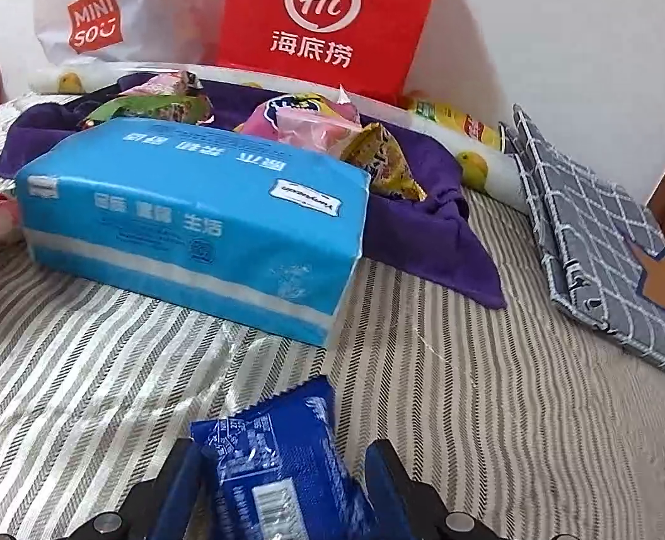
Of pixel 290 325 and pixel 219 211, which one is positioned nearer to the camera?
pixel 219 211

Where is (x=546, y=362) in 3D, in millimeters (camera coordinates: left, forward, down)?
(-138, 216, 51)

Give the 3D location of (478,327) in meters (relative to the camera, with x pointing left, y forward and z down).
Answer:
(-0.088, 0.220, 0.031)

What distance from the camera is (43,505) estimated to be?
0.267ft

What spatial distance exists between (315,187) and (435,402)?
4.24 inches

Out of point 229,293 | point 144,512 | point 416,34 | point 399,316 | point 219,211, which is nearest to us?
point 144,512

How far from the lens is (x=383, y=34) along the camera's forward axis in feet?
1.227

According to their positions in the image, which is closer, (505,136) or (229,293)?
(229,293)

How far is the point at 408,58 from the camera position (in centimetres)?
38.6

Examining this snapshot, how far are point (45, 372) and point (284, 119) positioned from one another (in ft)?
0.658

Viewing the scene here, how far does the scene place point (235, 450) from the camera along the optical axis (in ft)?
0.354

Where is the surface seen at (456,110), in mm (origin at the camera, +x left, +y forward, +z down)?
(-172, 488, -225)

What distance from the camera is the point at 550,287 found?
28.9 centimetres

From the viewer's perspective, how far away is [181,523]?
7.4 centimetres

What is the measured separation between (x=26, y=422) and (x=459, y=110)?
0.584 m

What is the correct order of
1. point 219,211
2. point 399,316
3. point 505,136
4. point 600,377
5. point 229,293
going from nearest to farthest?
point 219,211
point 229,293
point 399,316
point 600,377
point 505,136

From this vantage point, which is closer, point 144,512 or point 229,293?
point 144,512

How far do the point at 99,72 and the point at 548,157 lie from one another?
0.518 meters

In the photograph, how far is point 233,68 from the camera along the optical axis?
390mm

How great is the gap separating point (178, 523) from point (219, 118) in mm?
370

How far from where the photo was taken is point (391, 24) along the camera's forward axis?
0.365 metres

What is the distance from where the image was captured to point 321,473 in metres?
0.104

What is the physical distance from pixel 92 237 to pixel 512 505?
0.217 metres
